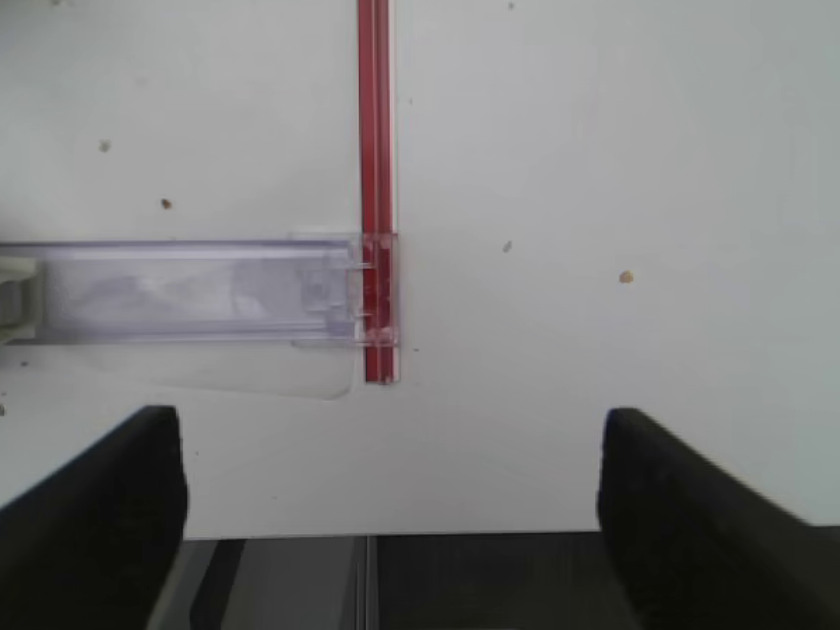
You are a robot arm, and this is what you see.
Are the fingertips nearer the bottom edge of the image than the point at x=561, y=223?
yes

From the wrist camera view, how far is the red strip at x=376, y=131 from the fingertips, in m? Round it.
0.13

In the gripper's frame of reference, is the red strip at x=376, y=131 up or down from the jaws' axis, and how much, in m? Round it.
0.03 up

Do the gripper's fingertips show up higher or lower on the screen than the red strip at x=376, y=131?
lower

